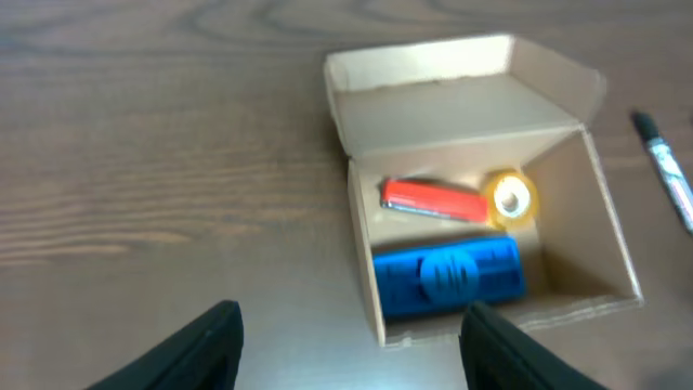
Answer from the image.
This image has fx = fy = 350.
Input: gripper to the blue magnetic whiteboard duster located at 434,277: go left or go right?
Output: right
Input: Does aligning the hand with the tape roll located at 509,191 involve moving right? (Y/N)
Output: Y
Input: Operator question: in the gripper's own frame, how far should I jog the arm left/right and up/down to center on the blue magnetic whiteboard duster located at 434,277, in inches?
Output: right 3.0; down 5.1
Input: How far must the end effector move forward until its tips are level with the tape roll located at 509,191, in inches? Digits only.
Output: 9.7
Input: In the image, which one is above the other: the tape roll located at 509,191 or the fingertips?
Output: the tape roll located at 509,191
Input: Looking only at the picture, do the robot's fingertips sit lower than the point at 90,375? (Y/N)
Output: N
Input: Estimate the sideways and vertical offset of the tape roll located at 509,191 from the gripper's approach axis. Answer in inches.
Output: right 6.3; down 3.1
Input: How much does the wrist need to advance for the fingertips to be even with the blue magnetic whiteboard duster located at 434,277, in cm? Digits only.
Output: 17.7
